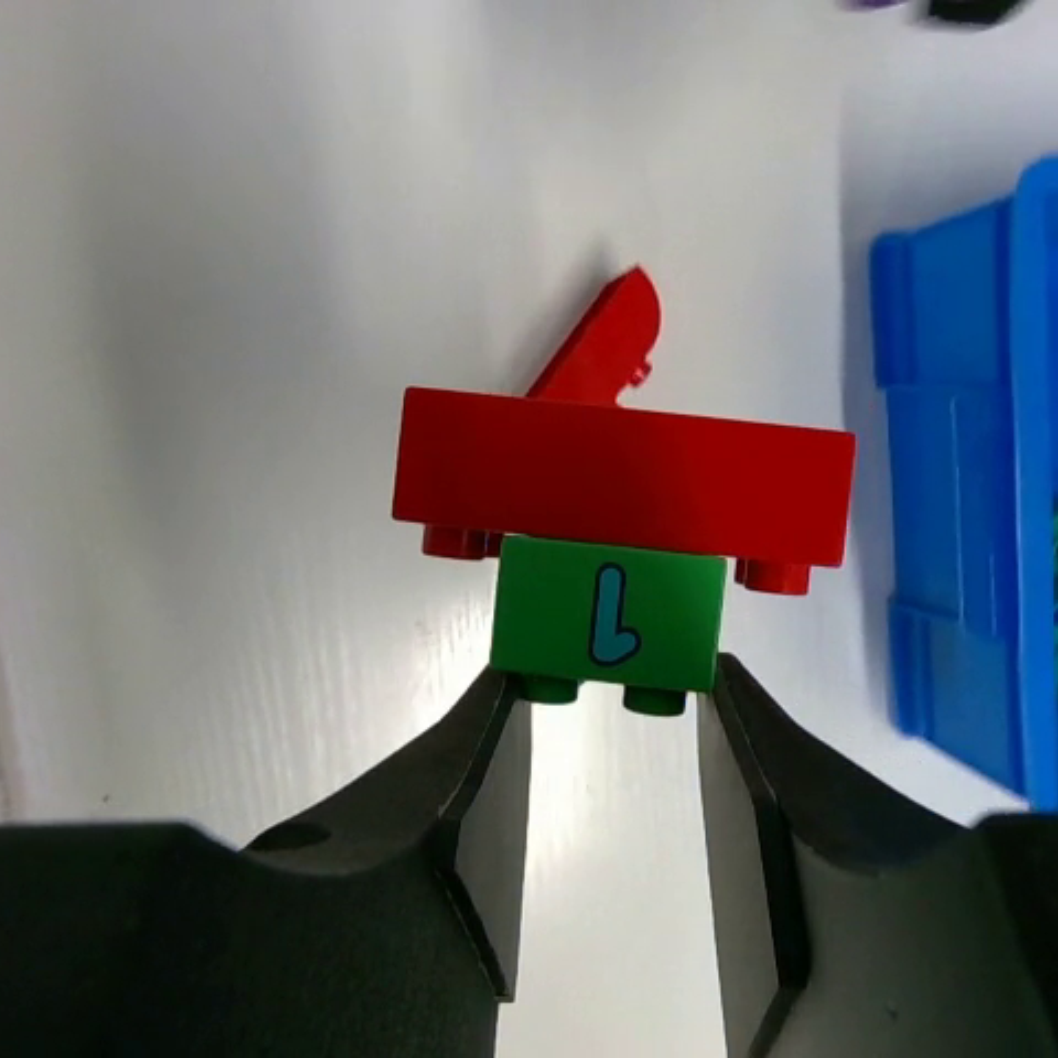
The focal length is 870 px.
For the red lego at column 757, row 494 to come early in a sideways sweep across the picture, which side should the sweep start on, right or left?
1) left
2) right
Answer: 2
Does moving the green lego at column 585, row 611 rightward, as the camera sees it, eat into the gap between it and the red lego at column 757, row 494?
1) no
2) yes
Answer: 2
